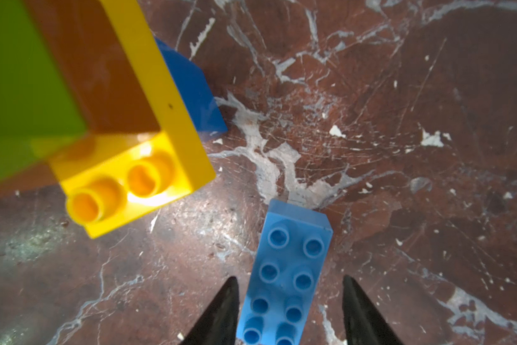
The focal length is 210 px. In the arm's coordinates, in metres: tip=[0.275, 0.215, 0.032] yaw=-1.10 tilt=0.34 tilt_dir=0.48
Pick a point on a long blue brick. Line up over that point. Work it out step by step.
Long blue brick: at (294, 242)
Spot straight below the gripper: (290, 282)
Offset right in the image ≈ 0.002 m
Offset up in the image ≈ 0.017 m
Image right, in the arm's axes = (cos(yaw), sin(yaw)) = (cos(-1.10), sin(-1.10)) = (0.454, -0.891)
Image up, in the arm's axes = (-sin(yaw), cos(yaw)) = (0.891, 0.454)
Move = offset right × image right + offset up × image up = 0.002 × (0.454, -0.891) + 0.017 × (0.891, 0.454) = (0.016, 0.006) m
New position = tip + move = (0.275, 0.215) + (0.016, 0.006) = (0.291, 0.221) m
Distance to move = √(0.016² + 0.006²) = 0.017 m
Lined up to begin with (within 0.02 m)? 0.017 < 0.02, so yes
